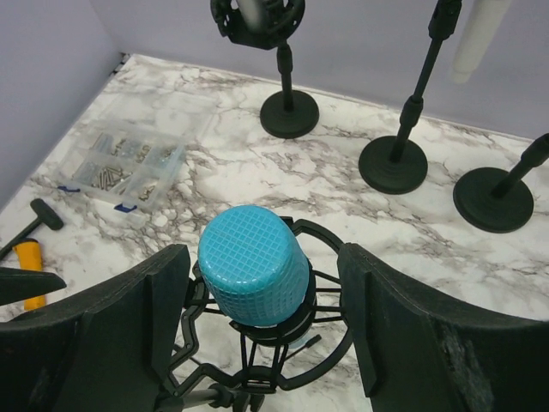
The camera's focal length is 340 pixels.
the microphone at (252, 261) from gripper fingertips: 3.0 cm
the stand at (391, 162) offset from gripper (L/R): Right: 19.3 cm
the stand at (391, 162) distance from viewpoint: 54.2 cm
